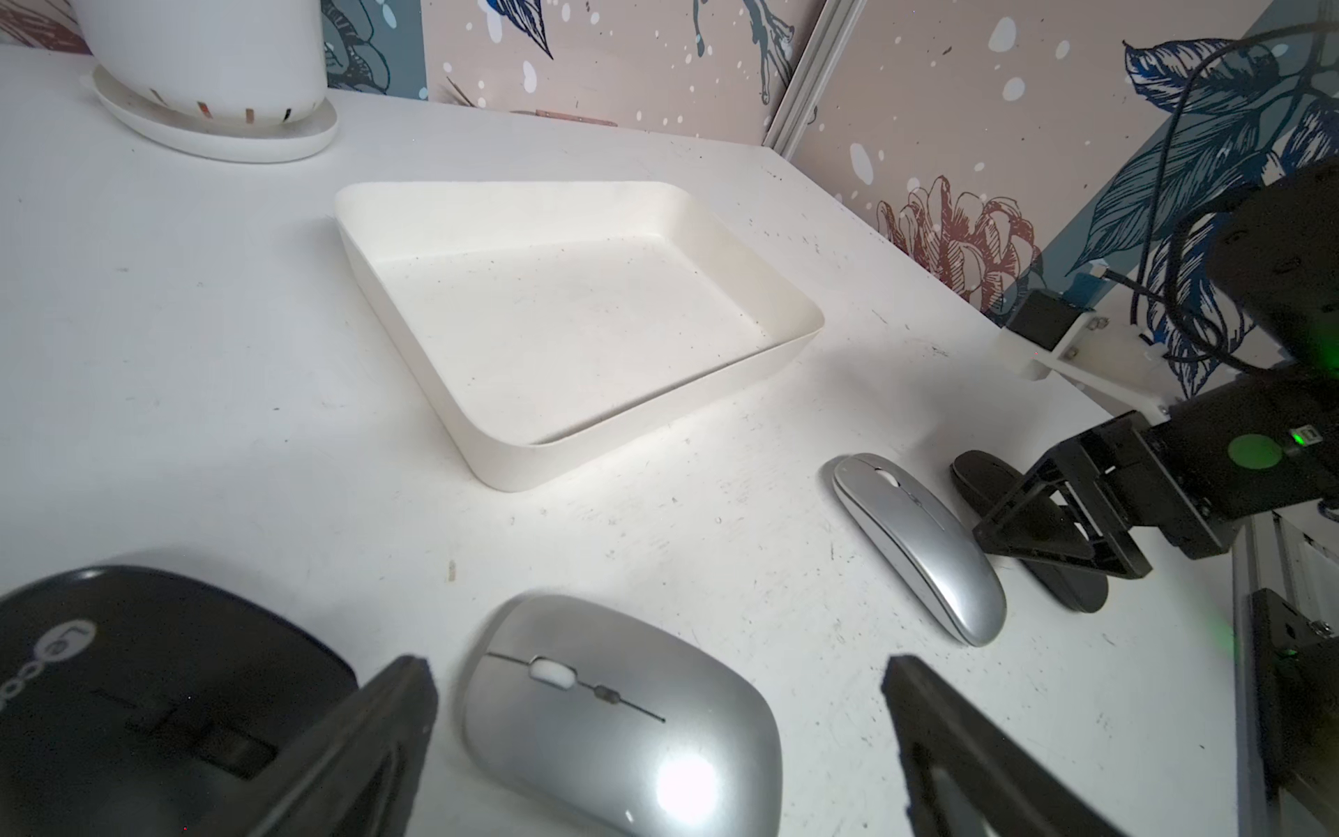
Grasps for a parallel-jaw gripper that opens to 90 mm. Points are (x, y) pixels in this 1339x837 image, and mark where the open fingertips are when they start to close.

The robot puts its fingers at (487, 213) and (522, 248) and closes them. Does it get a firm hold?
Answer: Yes

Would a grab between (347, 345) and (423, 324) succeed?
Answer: Yes

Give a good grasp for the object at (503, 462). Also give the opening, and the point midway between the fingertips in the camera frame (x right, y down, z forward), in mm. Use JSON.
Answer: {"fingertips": [[706, 368], [757, 414]], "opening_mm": 43, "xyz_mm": [44, -11, 301]}

